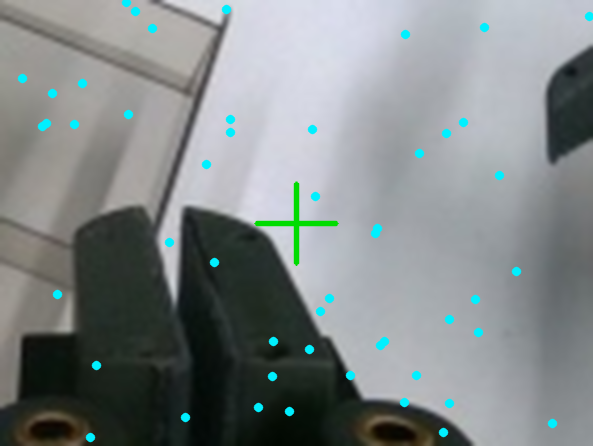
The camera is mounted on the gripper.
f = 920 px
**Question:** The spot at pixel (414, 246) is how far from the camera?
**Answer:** 29.3 centimetres

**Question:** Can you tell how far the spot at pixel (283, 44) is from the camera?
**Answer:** 32.1 centimetres

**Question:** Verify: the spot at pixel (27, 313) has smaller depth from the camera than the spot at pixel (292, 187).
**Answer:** yes

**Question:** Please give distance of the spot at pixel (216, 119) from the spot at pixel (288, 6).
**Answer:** 6.2 centimetres

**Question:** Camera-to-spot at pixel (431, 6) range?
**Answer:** 35.5 centimetres

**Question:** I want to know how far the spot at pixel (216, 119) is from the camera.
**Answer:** 29.4 centimetres

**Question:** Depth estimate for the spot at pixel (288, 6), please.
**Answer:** 33.2 centimetres

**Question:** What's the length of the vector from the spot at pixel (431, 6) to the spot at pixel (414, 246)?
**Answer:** 10.7 centimetres

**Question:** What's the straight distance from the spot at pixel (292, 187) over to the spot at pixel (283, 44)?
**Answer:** 6.0 centimetres

